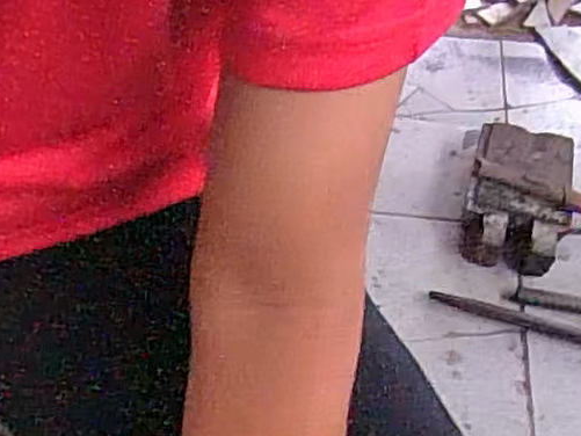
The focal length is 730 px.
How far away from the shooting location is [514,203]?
2.902 feet

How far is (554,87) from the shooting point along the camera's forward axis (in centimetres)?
110.2

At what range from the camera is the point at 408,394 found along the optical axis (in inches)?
15.95

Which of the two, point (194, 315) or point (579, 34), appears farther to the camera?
point (579, 34)

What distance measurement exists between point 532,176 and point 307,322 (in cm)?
66.8

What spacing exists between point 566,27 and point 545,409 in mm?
681

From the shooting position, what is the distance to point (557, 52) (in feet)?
3.83

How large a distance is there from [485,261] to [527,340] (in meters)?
0.11

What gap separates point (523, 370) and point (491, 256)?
149mm

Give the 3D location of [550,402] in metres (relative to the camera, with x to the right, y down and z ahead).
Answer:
(0.274, 0.195, 0.770)

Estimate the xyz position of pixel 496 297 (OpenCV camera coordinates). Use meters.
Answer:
(0.244, 0.094, 0.862)

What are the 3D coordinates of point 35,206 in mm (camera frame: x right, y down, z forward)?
(-129, -6, 370)

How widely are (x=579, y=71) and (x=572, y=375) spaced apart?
0.54 meters

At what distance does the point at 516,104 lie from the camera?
3.540ft

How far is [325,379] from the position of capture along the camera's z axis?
0.981 ft

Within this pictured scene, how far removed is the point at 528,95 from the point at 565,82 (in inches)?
2.61

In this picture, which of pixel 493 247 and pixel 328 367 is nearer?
pixel 328 367

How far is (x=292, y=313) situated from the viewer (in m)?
0.29

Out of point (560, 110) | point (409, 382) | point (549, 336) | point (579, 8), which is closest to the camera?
point (409, 382)

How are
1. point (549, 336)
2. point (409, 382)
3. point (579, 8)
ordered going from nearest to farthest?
point (409, 382) → point (549, 336) → point (579, 8)

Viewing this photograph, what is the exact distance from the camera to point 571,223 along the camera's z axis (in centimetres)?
87.1

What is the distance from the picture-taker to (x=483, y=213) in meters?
0.89

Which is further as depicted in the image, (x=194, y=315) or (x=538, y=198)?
(x=538, y=198)
